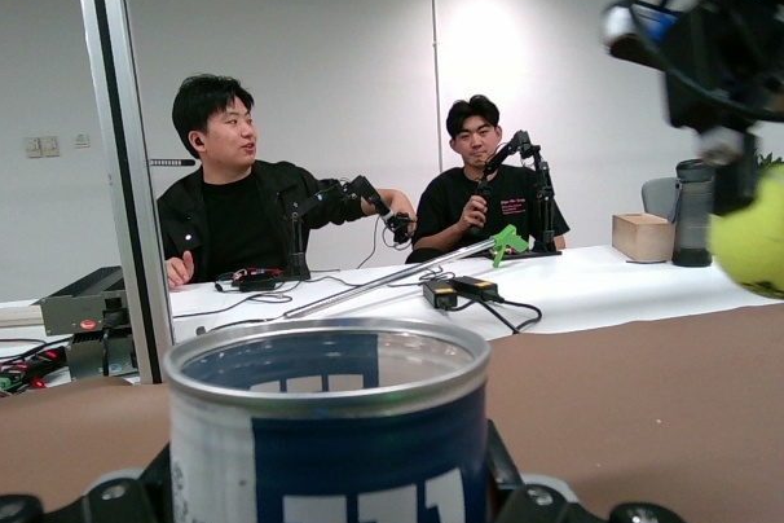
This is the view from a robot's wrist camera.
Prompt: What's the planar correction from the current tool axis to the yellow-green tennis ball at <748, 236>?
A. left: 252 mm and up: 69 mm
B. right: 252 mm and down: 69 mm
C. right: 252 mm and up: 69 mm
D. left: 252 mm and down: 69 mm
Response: C

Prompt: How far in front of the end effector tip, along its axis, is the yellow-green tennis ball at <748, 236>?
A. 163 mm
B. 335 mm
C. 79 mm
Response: A

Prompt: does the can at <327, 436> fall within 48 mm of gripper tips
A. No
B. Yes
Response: A

